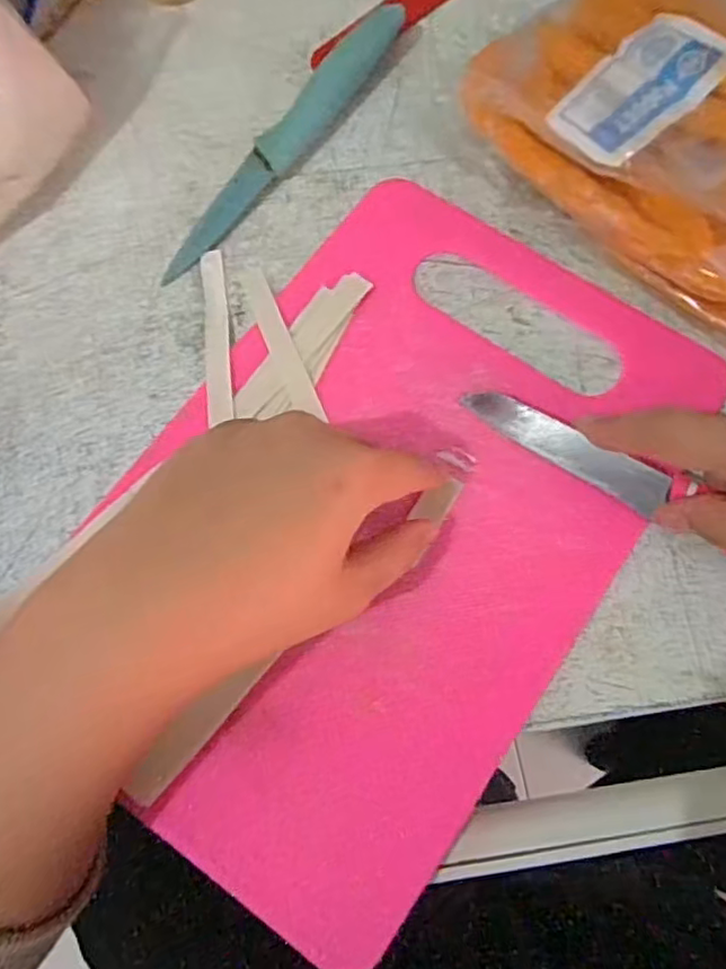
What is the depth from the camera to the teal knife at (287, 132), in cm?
32.8
